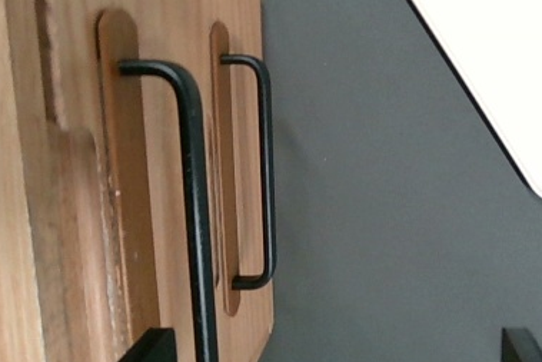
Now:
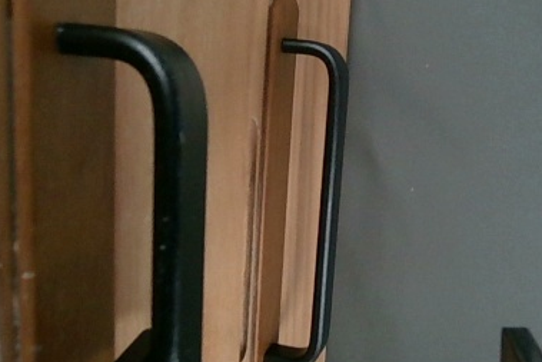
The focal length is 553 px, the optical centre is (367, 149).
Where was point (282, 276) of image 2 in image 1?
[237, 226]
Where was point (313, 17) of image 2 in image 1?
[238, 36]
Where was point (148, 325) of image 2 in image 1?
[167, 237]
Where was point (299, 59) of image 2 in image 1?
[232, 68]
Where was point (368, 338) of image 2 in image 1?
[305, 281]
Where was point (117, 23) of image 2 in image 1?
[140, 56]
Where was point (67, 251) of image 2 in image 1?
[131, 183]
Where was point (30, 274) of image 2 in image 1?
[118, 192]
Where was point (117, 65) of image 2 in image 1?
[144, 80]
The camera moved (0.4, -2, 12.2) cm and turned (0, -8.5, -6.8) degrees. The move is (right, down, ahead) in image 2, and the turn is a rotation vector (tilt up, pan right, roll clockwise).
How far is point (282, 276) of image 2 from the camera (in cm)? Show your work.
In image 1: (237, 226)
Lens distortion: small
With the camera's turn undone = (237, 226) rotated by (0, 8.5, 6.8) degrees = (313, 213)
Shift in y = 213 - 276 = -63 px
Pixels from centre = 213 - 149 = 64 px
Depth = (focal length × move down - pixels from centre × move ahead) / shift = (553 × (-2) - 64 × 12.2) / (-63) = (-1106 - 780.8) / (-63) = -1886.8 / (-63) = 29.9 cm
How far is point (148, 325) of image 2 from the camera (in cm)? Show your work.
In image 1: (167, 237)
Lens distortion: small
With the camera's turn undone = (167, 237) rotated by (0, 8.5, 6.8) degrees = (247, 215)
Shift in y = 215 - 325 = -110 px
Pixels from centre = 215 - 149 = 66 px
Depth = (focal length × move down - pixels from centre × move ahead) / shift = (553 × (-2) - 66 × 12.2) / (-110) = (-1106 - 805.2) / (-110) = -1911.2 / (-110) = 17.4 cm
